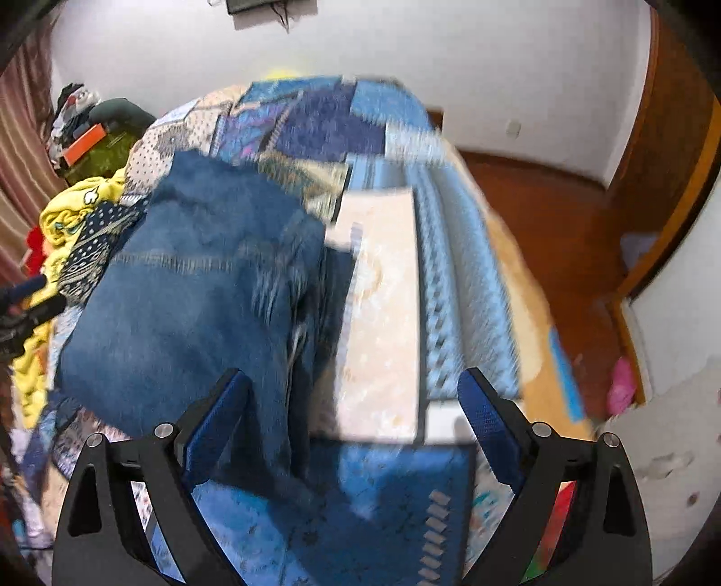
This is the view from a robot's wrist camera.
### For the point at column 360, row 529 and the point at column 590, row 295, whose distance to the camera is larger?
My answer is the point at column 590, row 295.

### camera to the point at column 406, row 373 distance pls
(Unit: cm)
Somewhere near 19.3 cm.

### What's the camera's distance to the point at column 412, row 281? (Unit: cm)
Its depth is about 24.0 cm.

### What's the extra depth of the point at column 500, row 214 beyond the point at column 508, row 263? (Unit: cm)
It's 82.4 cm farther away.

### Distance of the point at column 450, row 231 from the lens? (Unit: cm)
27.6 cm, roughly.

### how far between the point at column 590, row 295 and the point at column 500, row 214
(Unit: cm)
I get 54.2 cm.

